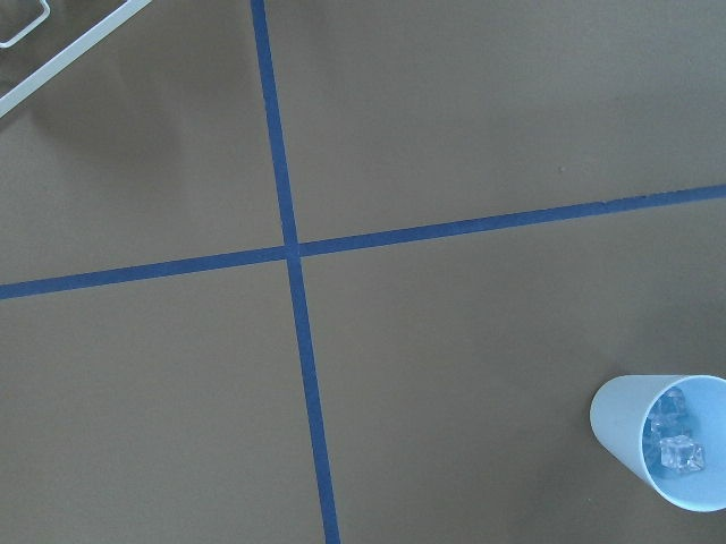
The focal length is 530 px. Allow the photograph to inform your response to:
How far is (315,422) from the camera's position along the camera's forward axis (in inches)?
14.66

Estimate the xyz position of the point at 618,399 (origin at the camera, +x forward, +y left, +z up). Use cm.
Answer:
(34.3, -16.6, -8.1)

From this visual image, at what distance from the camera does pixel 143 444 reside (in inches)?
14.39

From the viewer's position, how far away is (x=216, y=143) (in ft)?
1.25

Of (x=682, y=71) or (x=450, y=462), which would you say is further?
(x=682, y=71)

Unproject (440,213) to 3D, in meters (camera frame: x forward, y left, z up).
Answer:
(0.385, -0.056, 0.045)

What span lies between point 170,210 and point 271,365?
0.432ft

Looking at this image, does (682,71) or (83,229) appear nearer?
(83,229)

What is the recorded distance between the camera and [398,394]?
0.38 metres

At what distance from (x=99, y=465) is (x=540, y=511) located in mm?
312

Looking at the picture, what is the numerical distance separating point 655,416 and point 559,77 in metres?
0.25

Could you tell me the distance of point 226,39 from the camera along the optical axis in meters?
0.38

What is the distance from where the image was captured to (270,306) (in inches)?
14.77

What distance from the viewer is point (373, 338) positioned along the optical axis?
37.8 cm

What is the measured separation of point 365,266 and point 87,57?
9.86 inches

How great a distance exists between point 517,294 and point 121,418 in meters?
0.29

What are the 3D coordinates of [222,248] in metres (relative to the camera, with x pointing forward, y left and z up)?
(0.376, 0.100, 0.019)

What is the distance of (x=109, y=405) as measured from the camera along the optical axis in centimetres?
36.6

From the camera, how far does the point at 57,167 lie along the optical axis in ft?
1.22

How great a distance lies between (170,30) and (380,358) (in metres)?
0.28
